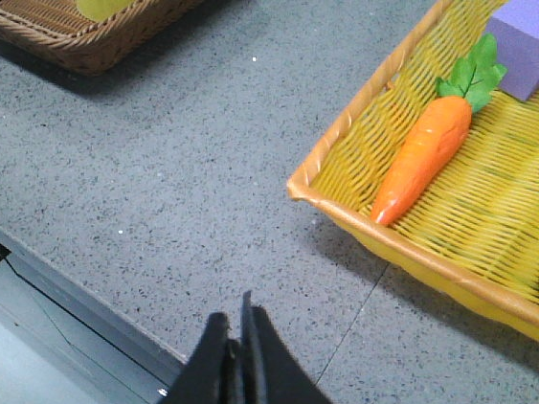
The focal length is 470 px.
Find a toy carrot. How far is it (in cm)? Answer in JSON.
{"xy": [439, 131], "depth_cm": 35.5}
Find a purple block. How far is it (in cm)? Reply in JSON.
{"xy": [514, 23], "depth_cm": 38.4}
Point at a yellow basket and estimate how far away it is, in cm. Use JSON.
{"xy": [465, 239], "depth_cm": 33.8}
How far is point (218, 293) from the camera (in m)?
0.33
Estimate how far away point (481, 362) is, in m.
0.29
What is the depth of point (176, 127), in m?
0.43
